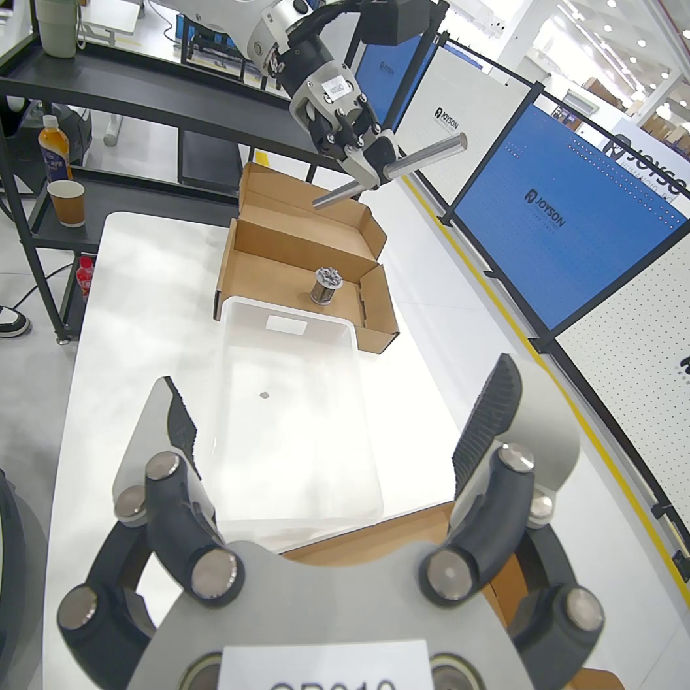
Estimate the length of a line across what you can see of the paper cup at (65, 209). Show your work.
Physical size: about 10.3 cm
Endpoints: (65, 180), (65, 226)
Size in the image = 226 - 180 = 46 px
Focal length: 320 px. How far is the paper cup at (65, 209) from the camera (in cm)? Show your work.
Depth = focal length * physical size / size in the image = 320 * 10.3 / 46 = 71.7 cm
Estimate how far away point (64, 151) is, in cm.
67.3
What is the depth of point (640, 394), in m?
1.516
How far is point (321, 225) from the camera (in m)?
0.726
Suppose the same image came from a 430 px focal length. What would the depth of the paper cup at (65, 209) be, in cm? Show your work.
Depth = focal length * physical size / size in the image = 430 * 10.3 / 46 = 96.3 cm
